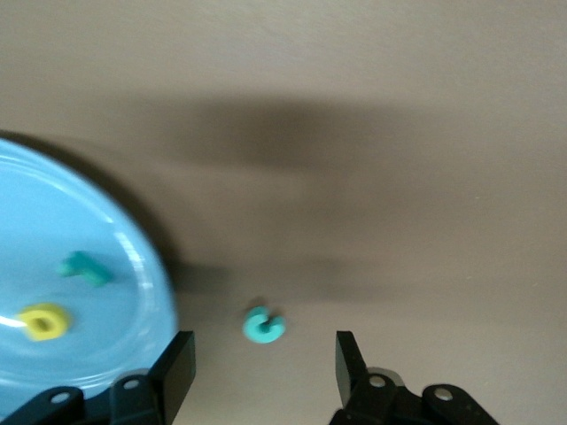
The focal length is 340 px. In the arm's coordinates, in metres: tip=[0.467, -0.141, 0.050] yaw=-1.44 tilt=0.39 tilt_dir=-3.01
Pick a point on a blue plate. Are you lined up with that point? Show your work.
Blue plate: at (56, 216)
Spot straight below the gripper: (269, 275)
Offset right in the picture: about -0.118 m
Offset up in the picture: about 0.045 m
Picture right, in the arm's axes = (cos(yaw), sin(yaw)) = (cos(-1.44), sin(-1.44)) = (0.130, -0.991)
Picture up, in the arm's axes = (-sin(yaw), cos(yaw)) = (0.991, 0.130)
Move = offset right * picture right + offset up * picture up = -0.118 * (0.130, -0.991) + 0.045 * (0.991, 0.130) = (0.029, 0.123) m
Goal = tip + move = (0.467, -0.141) + (0.029, 0.123) = (0.496, -0.018) m
Distance to move = sqrt(0.029^2 + 0.123^2) = 0.126 m
Lined up (within 0.02 m)? 0.126 >= 0.02, so no
